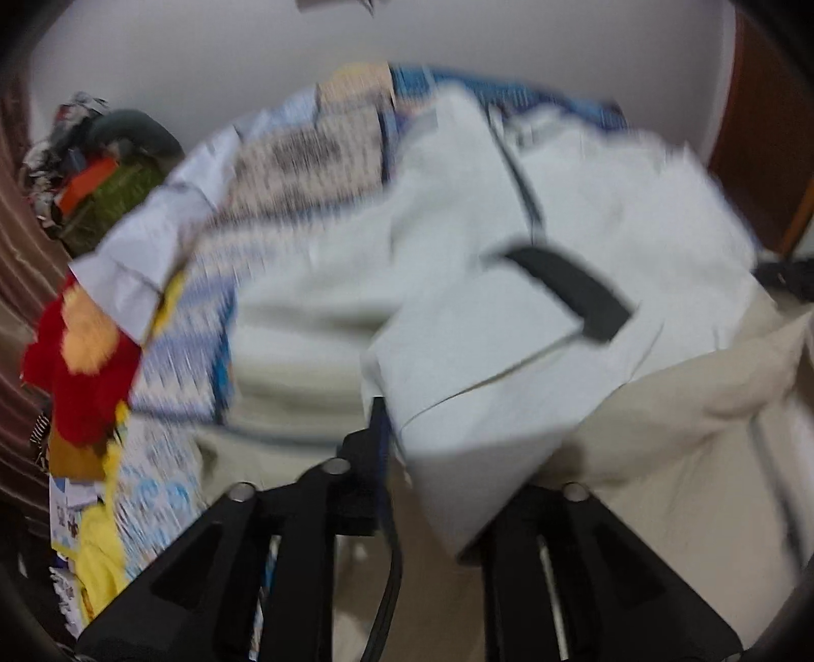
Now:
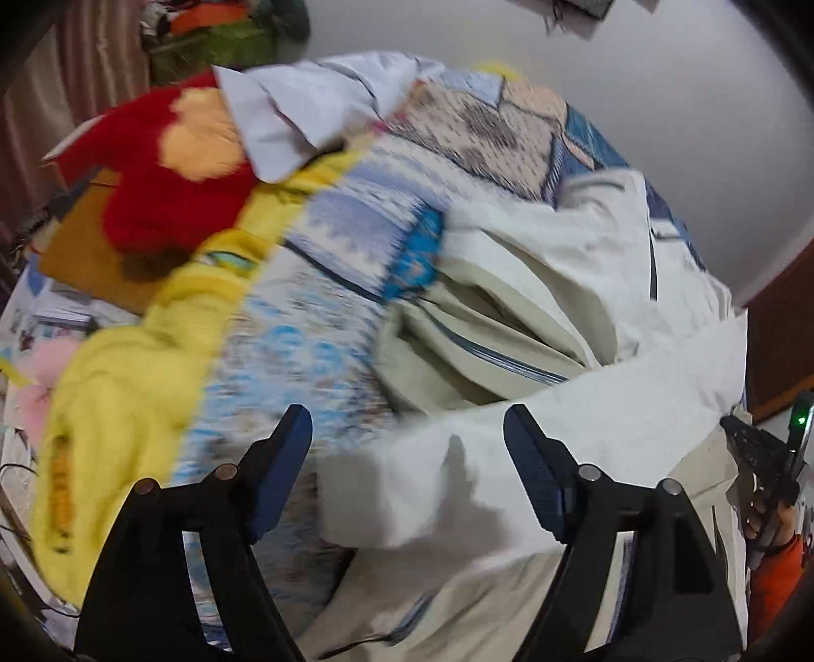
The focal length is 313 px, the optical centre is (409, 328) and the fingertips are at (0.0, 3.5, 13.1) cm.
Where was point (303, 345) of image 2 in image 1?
[160, 491]
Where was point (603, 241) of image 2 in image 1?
[424, 206]
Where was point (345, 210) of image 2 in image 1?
[168, 350]
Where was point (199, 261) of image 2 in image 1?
[113, 437]
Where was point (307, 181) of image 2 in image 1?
[158, 325]
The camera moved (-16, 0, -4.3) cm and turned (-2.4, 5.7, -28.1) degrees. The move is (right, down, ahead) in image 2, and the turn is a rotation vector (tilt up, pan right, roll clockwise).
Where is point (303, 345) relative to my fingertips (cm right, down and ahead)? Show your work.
Same point in image 1: (160, 491)
Lens distortion: too large to triangulate
Depth by eye ≈ 16.6 cm
Right of the camera ≈ -5.9 cm
Down from the camera ≈ 0.9 cm
From the fingertips = (right, down, depth) - fingertips = (-5.9, 0.9, 16.6) - (0.0, 3.5, 13.1) = (-5.9, -2.6, 3.5) cm
Between the fingers? no
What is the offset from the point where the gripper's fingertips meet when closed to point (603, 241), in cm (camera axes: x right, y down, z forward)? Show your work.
Same point in image 1: (424, 206)
Lens distortion: too large to triangulate
Depth by eye ≈ 25.9 cm
Right of the camera ≈ 19.3 cm
Down from the camera ≈ -8.7 cm
From the fingertips = (right, down, depth) - fingertips = (19.3, -8.7, 25.9) - (0.0, 3.5, 13.1) = (19.3, -12.2, 12.8) cm
Between the fingers? no
